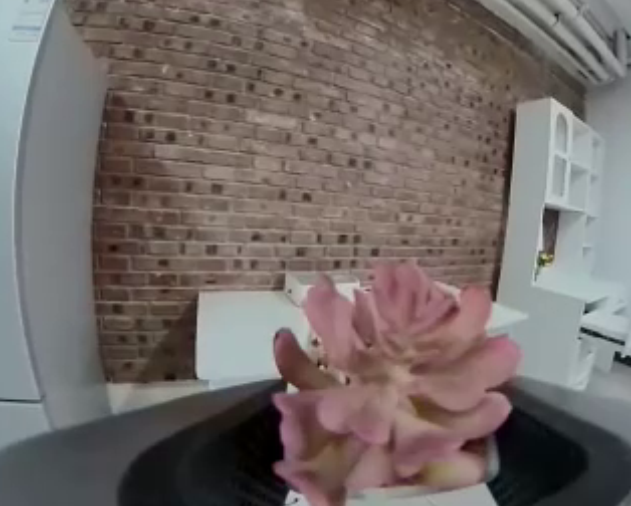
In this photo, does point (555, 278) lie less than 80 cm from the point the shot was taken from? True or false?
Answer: False
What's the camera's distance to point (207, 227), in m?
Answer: Maybe 1.187 m.
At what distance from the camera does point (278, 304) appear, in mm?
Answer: It's 1157 mm away.
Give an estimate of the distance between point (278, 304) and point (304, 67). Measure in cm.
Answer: Somewhere around 98.3 cm.
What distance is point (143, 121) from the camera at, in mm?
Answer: About 1034 mm.
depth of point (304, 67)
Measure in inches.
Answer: It's 46.6 in away.
